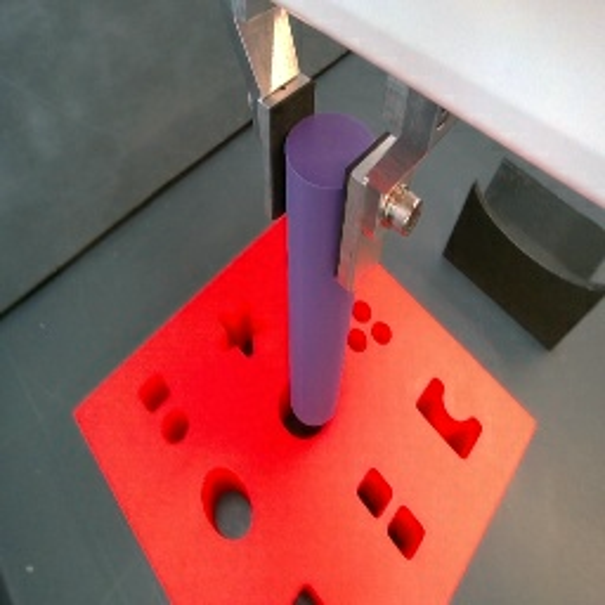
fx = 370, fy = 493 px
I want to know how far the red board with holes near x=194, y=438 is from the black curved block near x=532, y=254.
About 0.291 m
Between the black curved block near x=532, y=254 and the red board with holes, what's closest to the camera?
The red board with holes
